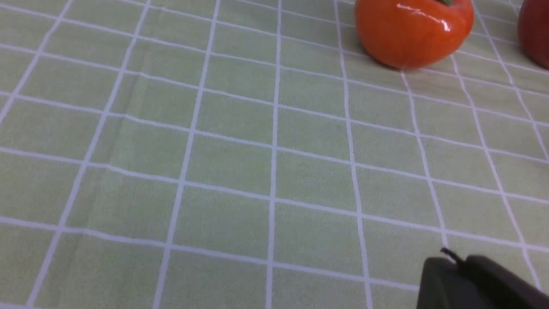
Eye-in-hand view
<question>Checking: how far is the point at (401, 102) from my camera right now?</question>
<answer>roughly 14.0 in</answer>
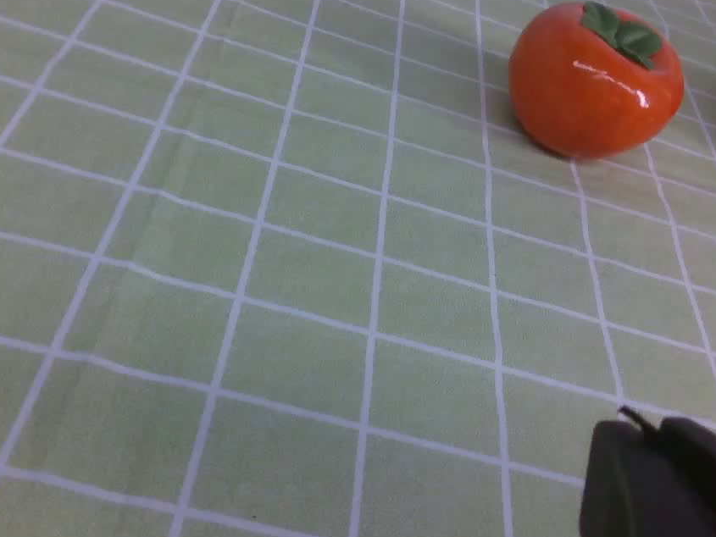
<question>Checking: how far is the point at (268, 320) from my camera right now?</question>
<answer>roughly 9.8 in</answer>
